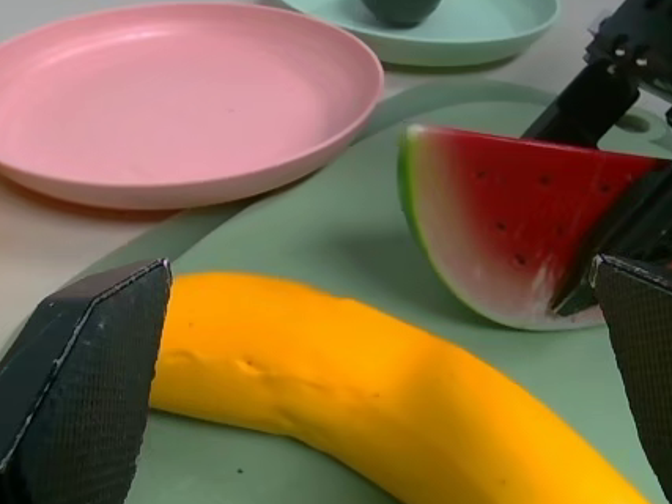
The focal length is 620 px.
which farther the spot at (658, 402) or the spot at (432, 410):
The spot at (432, 410).
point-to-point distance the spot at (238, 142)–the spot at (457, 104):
0.12m.
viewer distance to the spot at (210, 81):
0.33m.
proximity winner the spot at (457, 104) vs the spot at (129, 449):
The spot at (129, 449).
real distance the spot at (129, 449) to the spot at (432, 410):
0.08m.
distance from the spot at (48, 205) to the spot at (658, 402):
0.23m.
